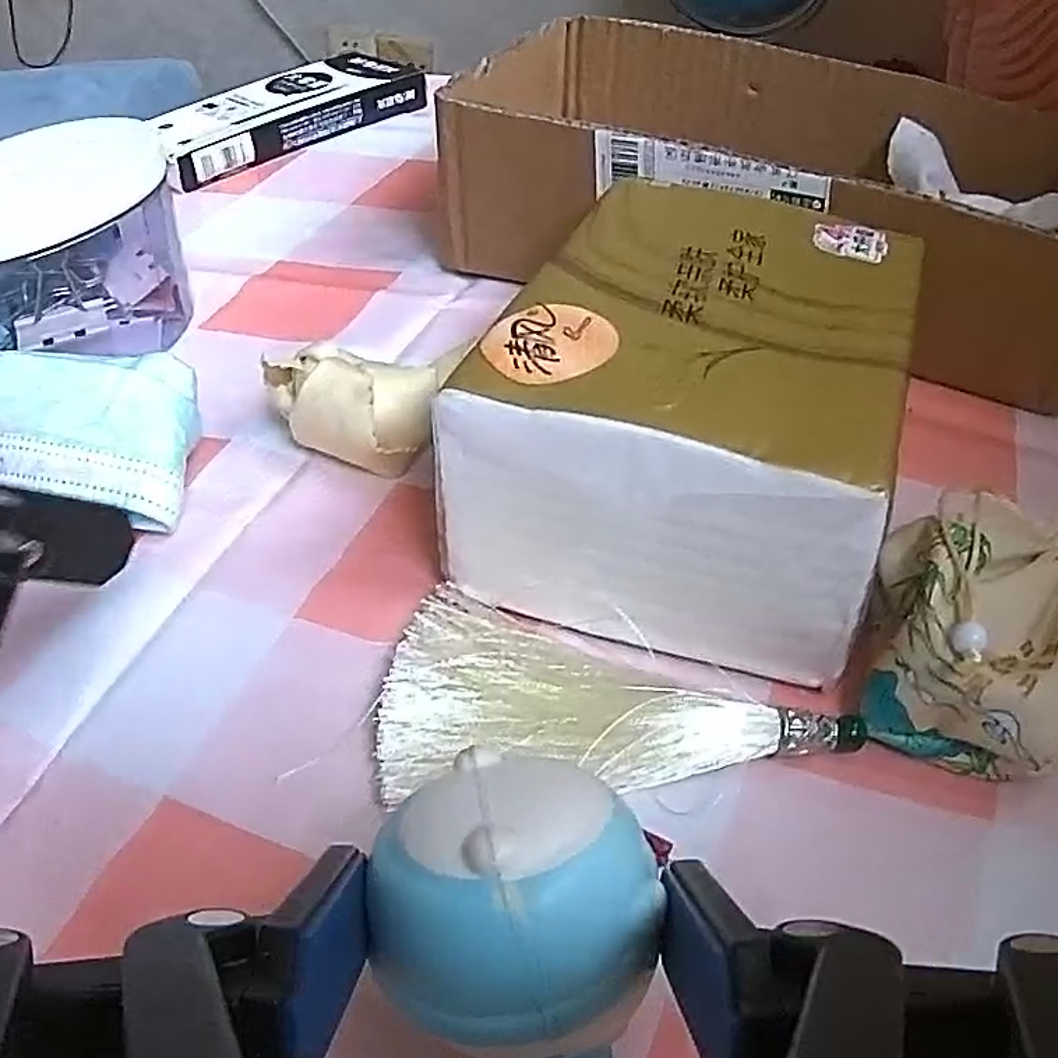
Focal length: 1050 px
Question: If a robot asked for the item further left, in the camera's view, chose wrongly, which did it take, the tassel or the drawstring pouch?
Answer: the drawstring pouch

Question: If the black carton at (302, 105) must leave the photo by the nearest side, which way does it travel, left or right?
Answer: left

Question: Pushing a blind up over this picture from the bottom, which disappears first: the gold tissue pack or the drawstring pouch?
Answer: the drawstring pouch

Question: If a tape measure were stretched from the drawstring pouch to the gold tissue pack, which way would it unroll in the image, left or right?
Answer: left

